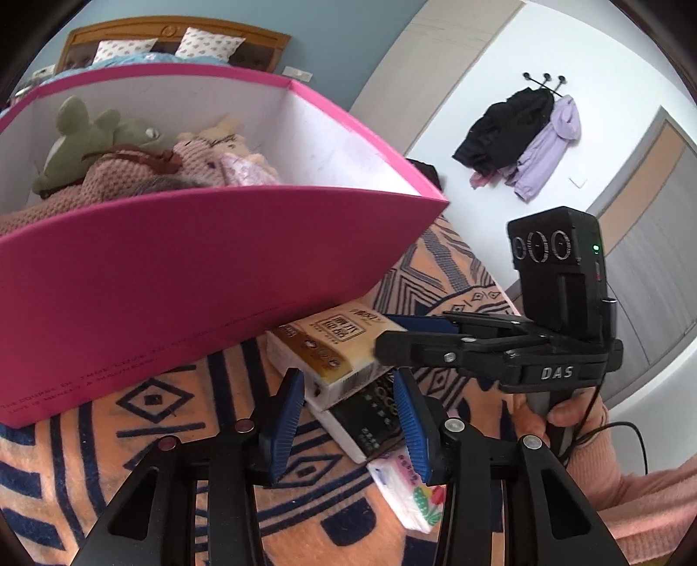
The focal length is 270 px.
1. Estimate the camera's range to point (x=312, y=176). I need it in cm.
Depth: 23.8 cm.
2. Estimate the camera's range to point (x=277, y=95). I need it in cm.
Depth: 22.2 cm.
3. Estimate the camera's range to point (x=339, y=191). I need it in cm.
Depth: 8.8 cm.
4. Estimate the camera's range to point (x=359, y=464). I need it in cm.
Depth: 13.9 cm.
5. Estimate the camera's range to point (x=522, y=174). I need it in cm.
Depth: 104.5 cm.
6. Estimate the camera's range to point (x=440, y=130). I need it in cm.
Depth: 143.9 cm.
